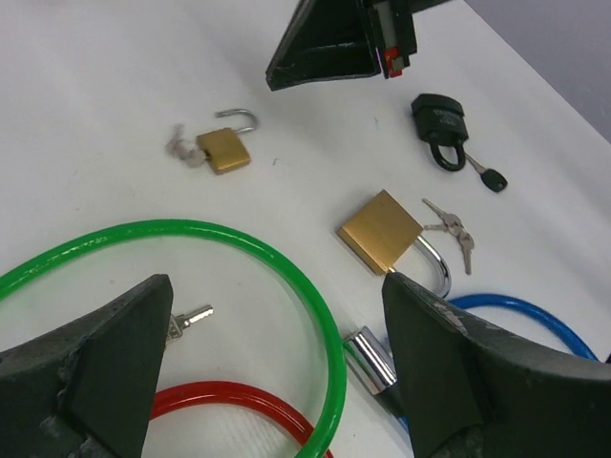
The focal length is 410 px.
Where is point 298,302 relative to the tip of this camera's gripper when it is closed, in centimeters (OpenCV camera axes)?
(0.4, 3.4, 14.9)

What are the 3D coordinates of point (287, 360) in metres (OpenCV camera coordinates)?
(-0.012, 0.087, 0.274)

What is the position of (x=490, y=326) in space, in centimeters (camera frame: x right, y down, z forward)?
(4.3, 2.3, 9.8)

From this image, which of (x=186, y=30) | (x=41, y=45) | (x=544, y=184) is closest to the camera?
(x=41, y=45)

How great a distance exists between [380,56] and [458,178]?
0.23 meters

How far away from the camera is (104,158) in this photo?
0.970 ft

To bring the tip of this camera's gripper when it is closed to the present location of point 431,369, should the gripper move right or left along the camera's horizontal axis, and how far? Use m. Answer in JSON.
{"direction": "right", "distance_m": 0.041}

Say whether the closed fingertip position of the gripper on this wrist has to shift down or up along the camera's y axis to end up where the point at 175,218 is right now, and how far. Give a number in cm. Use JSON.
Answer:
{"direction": "up", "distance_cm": 2.7}

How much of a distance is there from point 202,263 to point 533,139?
0.46 metres

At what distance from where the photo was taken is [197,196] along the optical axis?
1.017ft

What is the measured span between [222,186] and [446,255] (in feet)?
0.68

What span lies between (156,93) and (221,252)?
156mm

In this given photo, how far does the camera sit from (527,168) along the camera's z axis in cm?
49.8

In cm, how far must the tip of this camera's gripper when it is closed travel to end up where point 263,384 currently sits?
13.8

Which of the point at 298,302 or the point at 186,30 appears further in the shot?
the point at 186,30

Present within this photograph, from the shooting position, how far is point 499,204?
442mm

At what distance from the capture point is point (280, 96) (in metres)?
0.40

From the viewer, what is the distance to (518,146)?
1.690ft

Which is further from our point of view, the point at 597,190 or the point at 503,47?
the point at 503,47

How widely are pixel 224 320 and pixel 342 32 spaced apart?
20.0 centimetres

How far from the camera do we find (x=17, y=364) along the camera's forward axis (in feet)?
0.23

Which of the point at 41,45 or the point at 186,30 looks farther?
the point at 186,30

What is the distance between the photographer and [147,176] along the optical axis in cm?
30.3

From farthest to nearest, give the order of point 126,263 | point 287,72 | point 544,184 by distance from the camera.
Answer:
point 544,184, point 287,72, point 126,263

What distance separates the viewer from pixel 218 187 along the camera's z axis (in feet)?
1.05

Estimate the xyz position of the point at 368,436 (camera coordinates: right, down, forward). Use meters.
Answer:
(0.041, 0.135, 0.270)

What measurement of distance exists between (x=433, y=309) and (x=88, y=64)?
35.0cm
